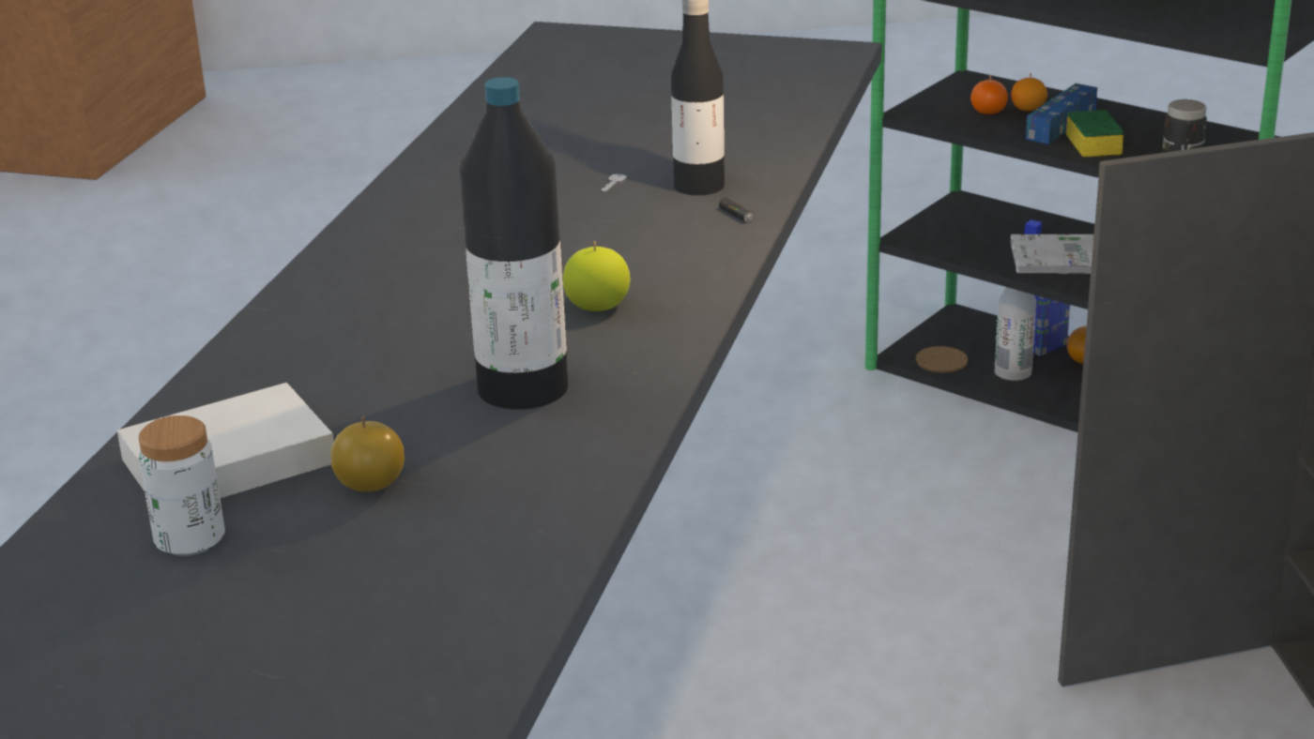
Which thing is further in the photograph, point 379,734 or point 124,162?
point 124,162

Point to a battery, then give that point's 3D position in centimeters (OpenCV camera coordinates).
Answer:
(736,209), at (9.0, -18.2, 226.2)

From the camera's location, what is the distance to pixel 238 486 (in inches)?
69.71

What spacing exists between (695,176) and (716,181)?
0.089ft

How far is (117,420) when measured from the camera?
3.50 m

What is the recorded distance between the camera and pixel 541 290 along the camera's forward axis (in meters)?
1.84

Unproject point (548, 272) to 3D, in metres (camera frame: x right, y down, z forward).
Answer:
(-0.100, -0.090, 1.841)

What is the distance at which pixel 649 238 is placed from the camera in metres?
2.23

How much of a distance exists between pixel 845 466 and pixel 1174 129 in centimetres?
75.2

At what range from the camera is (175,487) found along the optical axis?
1.65 metres

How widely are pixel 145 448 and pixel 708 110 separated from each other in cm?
87.9

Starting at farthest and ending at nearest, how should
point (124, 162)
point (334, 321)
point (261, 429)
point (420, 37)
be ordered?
point (420, 37) > point (124, 162) > point (334, 321) > point (261, 429)

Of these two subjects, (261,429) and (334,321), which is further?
(334,321)

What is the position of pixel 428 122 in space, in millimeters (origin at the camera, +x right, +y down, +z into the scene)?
(-543, -588, 4737)

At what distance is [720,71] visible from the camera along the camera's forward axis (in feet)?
7.48

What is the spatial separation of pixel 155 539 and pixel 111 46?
3.03 meters

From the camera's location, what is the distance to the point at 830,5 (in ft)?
17.16

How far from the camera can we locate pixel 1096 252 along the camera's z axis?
96.20 inches
